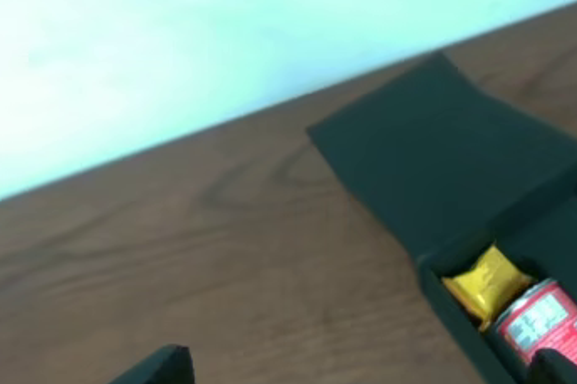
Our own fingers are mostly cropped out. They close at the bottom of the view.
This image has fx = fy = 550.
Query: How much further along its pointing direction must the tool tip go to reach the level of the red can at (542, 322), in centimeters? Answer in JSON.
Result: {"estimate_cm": 28.3}
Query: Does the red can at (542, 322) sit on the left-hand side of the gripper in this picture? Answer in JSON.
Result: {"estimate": false}
